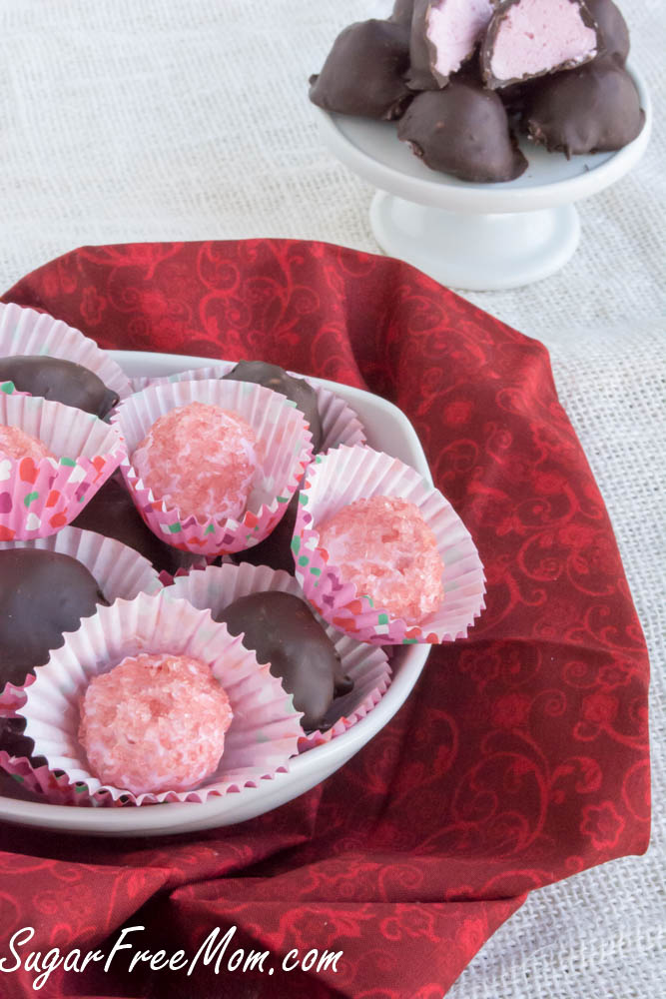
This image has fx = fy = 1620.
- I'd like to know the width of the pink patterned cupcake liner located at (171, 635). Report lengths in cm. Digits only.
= 6.7
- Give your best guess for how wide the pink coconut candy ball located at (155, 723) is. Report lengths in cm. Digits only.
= 3.3
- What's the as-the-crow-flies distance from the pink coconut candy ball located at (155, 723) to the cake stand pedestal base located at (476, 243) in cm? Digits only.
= 31.9
